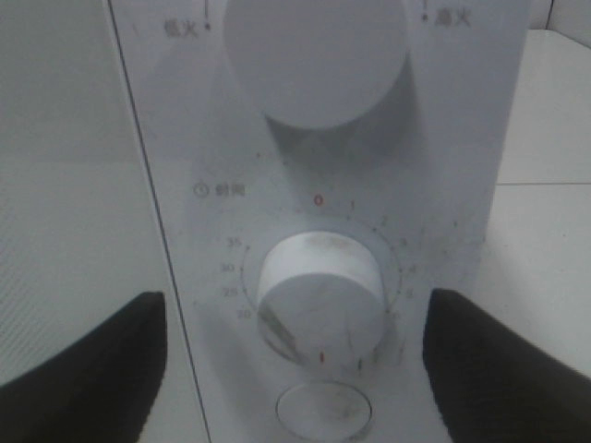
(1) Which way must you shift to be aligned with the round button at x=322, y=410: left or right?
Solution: Going by the photo, right.
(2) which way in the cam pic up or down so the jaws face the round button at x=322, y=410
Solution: Down, in its own frame.
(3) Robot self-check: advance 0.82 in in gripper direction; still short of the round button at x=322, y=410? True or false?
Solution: true
